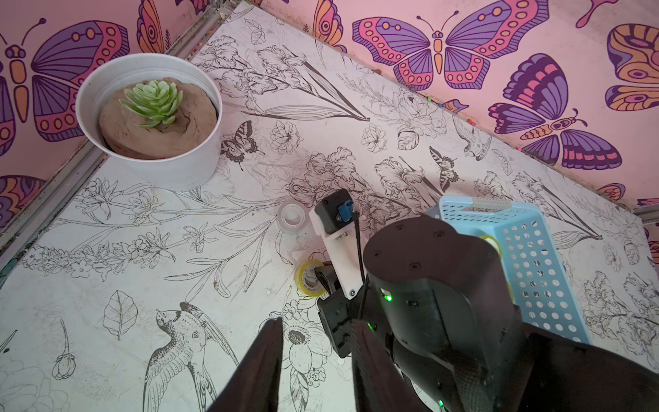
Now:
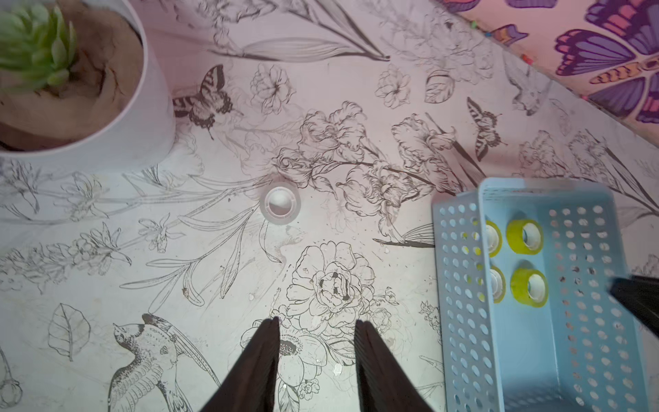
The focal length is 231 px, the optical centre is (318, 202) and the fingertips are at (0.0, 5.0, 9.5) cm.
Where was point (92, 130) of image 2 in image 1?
[179, 153]
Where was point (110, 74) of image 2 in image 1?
[193, 120]
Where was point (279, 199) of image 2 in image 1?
[291, 215]
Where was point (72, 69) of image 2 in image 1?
[175, 116]
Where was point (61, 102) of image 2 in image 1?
[163, 135]
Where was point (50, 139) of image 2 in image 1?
[152, 157]
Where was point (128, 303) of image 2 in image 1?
[170, 292]
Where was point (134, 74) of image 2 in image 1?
[207, 121]
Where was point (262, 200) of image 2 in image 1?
[278, 214]
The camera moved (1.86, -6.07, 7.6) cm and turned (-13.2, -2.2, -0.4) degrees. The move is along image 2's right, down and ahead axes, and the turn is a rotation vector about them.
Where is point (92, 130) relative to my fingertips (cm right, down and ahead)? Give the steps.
Same point in image 1: (179, 153)
Lens distortion: small
Without the rotation = (179, 153) rotated by (13.2, 2.2, 0.4) degrees = (181, 94)
Disparity in x = 181 - 92 = 89 px
Pixels from centre = 181 - 318 = -137 px
Depth = (focal length * move right - pixels from centre * move ahead) / disparity = (231 * 1.86 - (-137) * 7.6) / 89 = (429.66 - (-1041.2)) / 89 = 1470.86 / 89 = 16.5 cm
Right of the camera ~ -16.2 cm
Down from the camera ~ -4.8 cm
From the fingertips = (right, down, depth) - fingertips = (-16.2, -4.8, 16.5) - (0.0, 5.0, 9.5) = (-16.2, -9.8, 7.0) cm
Between the fingers? no
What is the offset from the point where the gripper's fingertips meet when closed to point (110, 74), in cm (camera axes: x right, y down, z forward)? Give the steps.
Same point in image 1: (193, 120)
Lens distortion: small
Without the rotation = (193, 120) rotated by (13.2, 2.2, 0.4) degrees = (191, 55)
Disparity in x = 191 - 110 = 81 px
Pixels from centre = 191 - 318 = -127 px
Depth = (focal length * move right - pixels from centre * move ahead) / disparity = (231 * 1.86 - (-127) * 7.6) / 81 = (429.66 - (-965.2)) / 81 = 1394.86 / 81 = 17.2 cm
Right of the camera ~ -15.5 cm
Down from the camera ~ -8.9 cm
From the fingertips = (right, down, depth) - fingertips = (-15.5, -8.9, 17.2) - (0.0, 5.0, 9.5) = (-15.5, -13.9, 7.7) cm
Between the fingers? no
